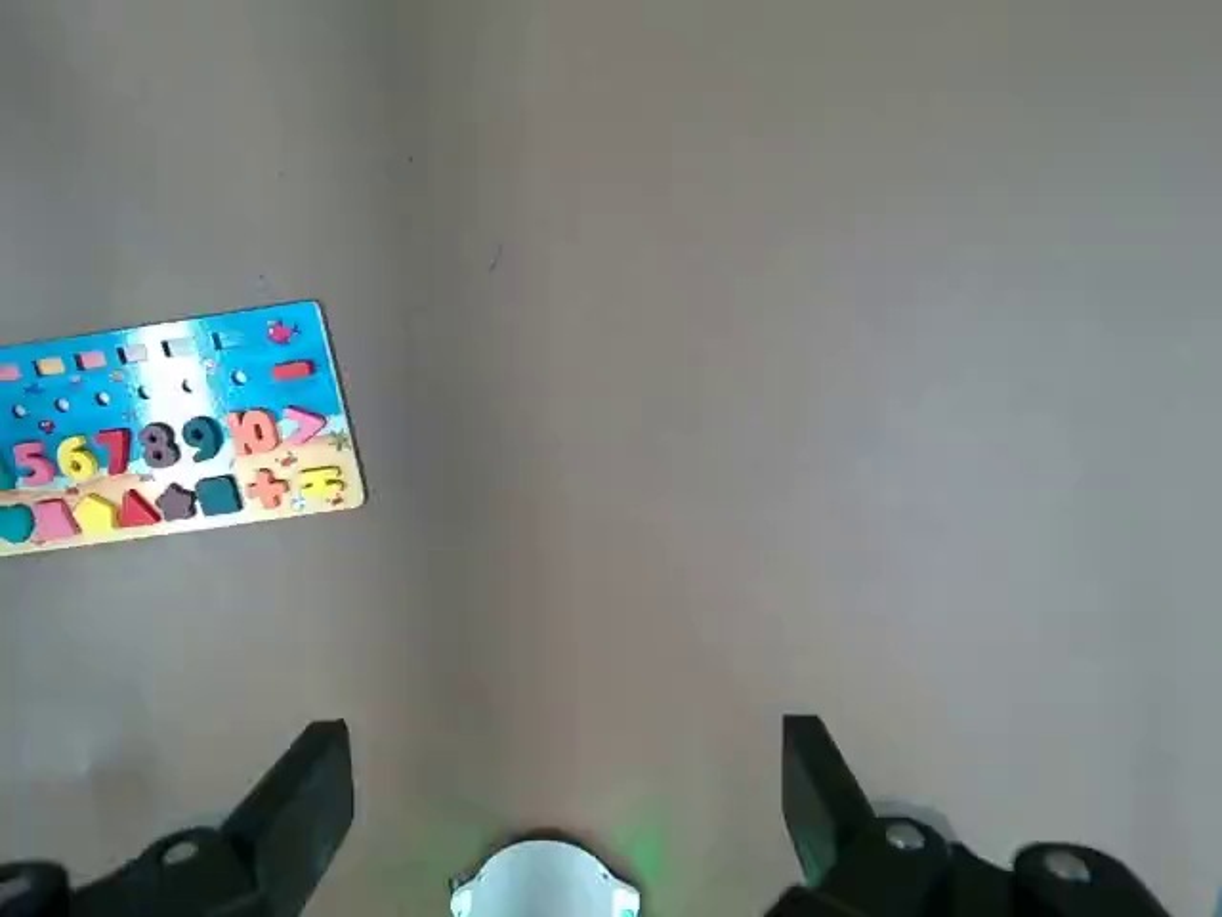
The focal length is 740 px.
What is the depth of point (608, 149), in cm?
57.1
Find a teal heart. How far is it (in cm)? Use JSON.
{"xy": [14, 516], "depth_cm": 64.0}
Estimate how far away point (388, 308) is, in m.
0.603
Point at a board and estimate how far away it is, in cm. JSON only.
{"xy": [193, 425], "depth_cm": 62.2}
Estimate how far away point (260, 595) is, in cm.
66.4
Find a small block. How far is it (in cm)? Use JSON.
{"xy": [218, 495], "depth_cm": 63.7}
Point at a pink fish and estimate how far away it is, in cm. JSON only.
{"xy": [277, 333], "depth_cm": 60.3}
